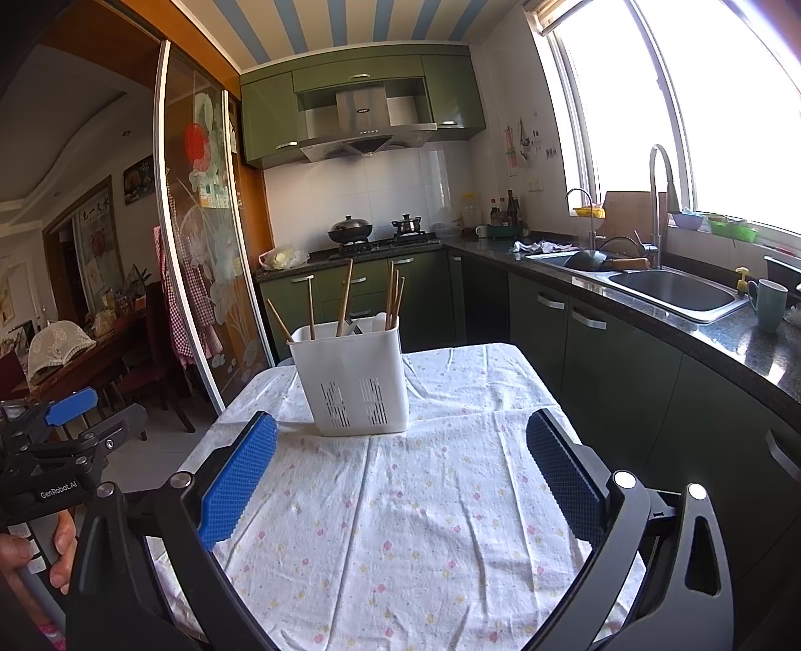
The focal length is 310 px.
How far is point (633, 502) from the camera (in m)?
0.05
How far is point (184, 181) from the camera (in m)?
1.07
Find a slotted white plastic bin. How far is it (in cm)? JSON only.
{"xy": [351, 378], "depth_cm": 39.7}
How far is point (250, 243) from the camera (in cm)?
191.5
